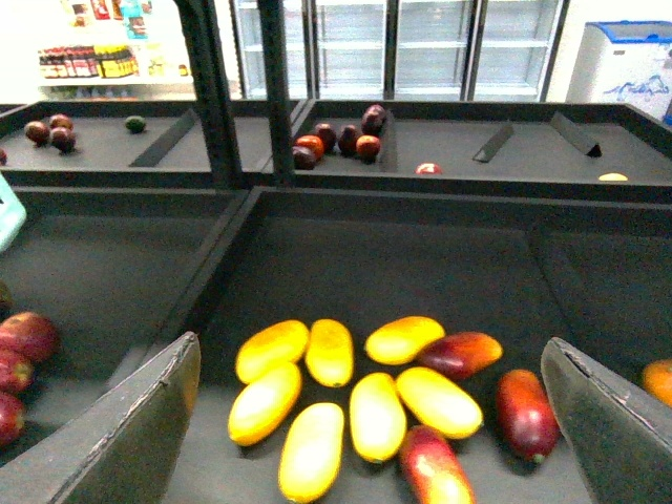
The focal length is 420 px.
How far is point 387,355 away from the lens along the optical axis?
0.590 meters

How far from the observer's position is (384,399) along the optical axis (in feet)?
1.671

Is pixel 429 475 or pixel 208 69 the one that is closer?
pixel 429 475

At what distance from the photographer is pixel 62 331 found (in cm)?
68.9

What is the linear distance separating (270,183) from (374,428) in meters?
0.639

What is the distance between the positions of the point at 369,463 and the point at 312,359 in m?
0.158

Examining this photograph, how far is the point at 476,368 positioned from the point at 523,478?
0.140 m

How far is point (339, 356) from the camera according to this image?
58.7 centimetres

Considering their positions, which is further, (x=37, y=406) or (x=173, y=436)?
(x=37, y=406)

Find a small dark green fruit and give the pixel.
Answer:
(134,124)

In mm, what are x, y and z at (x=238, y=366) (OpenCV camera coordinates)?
(-135, 152, 579)

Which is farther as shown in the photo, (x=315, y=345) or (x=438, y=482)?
(x=315, y=345)

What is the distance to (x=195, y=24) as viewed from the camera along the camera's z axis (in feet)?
2.520

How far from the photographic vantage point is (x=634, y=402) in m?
0.075

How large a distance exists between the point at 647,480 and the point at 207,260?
28.07 inches

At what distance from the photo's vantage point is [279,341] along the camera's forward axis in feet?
1.968

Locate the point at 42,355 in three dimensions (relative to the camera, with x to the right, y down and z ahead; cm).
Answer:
(-42.9, 14.4, 60.4)

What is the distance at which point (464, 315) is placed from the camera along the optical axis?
2.328 ft
